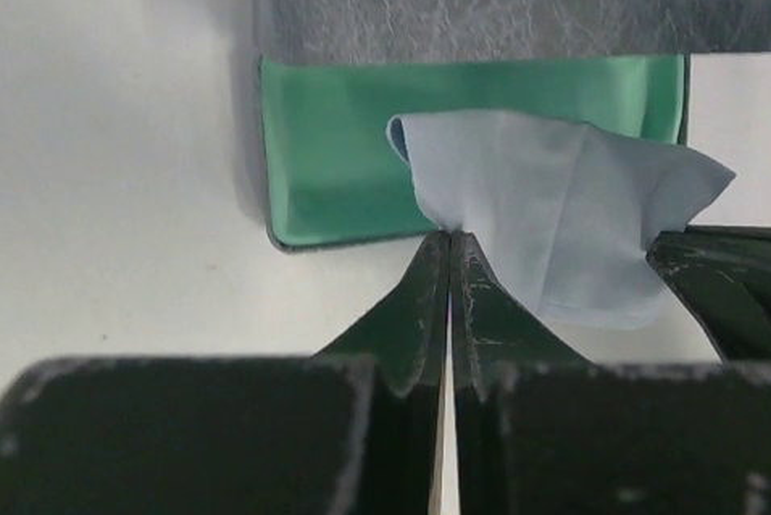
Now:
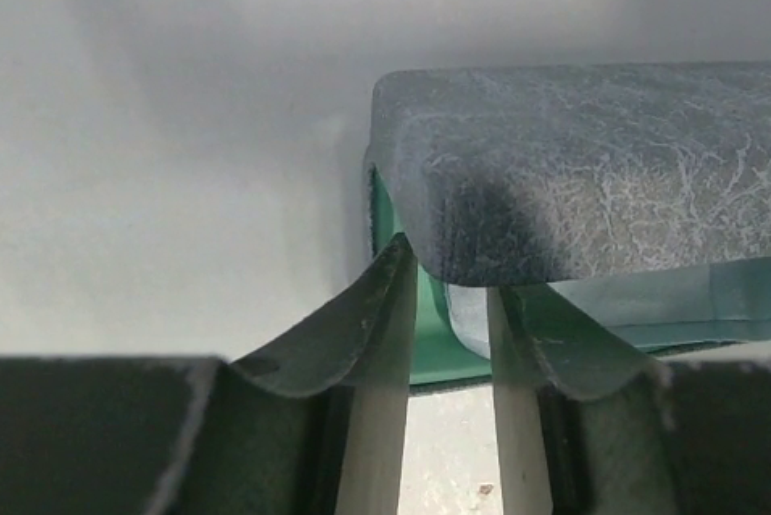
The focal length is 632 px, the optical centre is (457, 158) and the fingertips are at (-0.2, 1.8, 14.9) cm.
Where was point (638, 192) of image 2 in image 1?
[408, 5]
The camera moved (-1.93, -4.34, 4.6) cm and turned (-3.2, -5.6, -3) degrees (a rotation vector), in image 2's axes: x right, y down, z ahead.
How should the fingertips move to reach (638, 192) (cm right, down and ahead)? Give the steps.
In image 1: (408, 5)
Lens distortion: small
With the camera's turn undone = (408, 5) rotated by (3.2, 5.6, 3) degrees = (479, -33)
Shift in y = -33 − 192 = -225 px
Pixels from centre = -33 − 158 = -191 px
Depth = (focal length × move down − pixels from centre × move ahead) / shift = (632 × (-4.34) − (-191) × 4.6) / (-225) = (-2742.88 − (-878.6)) / (-225) = -1864.28 / (-225) = 8.3 cm
Right of the camera = (x − centre x) × depth / focal length = (638 − 457) × 8.3 / 632 = 2.4 cm
Down from the camera = (y − centre y) × depth / focal length = (192 − 158) × 8.3 / 632 = 0.4 cm
Offset = (right, down, depth) − fingertips = (2.4, 0.4, 8.3) − (-0.2, 1.8, 14.9) = (2.6, -1.4, -6.6) cm
Would the fingertips close on that exact spot? no
